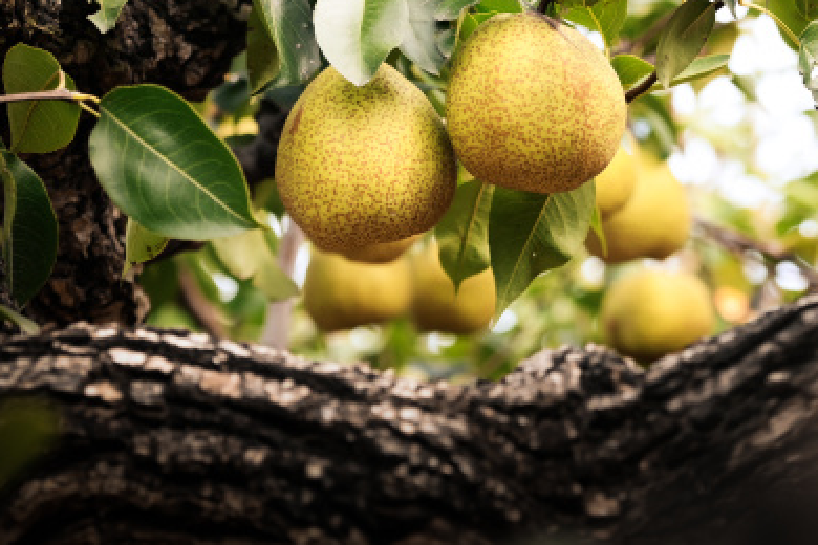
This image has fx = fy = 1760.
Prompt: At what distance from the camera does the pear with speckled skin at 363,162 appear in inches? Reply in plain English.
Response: Its depth is about 32.1 inches.

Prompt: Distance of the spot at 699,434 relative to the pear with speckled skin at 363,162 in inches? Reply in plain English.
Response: approx 7.8 inches

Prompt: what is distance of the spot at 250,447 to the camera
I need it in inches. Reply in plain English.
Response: That's 31.3 inches.

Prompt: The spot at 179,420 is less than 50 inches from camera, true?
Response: Yes.

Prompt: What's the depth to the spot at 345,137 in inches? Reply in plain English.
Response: Its depth is about 32.3 inches.

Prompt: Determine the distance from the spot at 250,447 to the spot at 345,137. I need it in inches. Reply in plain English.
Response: About 5.8 inches, straight-line.

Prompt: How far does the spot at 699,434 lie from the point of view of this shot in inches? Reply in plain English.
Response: About 29.6 inches from the camera.

